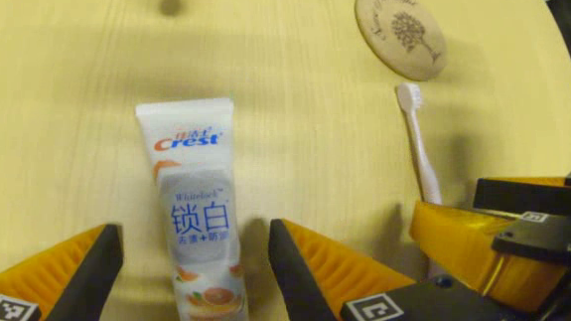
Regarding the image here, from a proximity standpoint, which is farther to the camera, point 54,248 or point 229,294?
point 229,294

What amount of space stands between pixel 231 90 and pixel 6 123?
13.6cm

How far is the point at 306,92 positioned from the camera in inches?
7.67

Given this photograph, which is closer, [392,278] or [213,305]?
[392,278]

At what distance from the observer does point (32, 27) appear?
13.1 cm

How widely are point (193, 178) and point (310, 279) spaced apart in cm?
7.7

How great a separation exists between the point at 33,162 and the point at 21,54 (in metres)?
0.08

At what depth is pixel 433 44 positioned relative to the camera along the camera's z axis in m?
0.25

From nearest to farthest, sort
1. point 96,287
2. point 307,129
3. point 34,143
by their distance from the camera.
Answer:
1. point 96,287
2. point 34,143
3. point 307,129

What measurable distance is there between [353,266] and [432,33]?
0.24m

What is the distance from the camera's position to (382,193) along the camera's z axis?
0.21 metres

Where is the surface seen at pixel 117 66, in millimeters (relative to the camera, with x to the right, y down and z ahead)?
(-94, -59, 152)

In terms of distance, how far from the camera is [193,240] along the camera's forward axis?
0.455 ft

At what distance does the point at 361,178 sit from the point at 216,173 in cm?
9.7

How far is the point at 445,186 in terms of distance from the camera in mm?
230

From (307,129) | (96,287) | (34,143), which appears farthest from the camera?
(307,129)

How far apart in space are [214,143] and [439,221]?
133 millimetres

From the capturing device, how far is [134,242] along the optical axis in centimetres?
14.7

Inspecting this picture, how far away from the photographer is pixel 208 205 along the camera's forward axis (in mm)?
143

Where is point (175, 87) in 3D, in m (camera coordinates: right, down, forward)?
(-0.062, -0.046, 0.164)

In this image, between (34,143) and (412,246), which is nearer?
(34,143)

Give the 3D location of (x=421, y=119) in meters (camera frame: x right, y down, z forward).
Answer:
(0.107, -0.029, 0.228)

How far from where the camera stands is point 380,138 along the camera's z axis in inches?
8.34
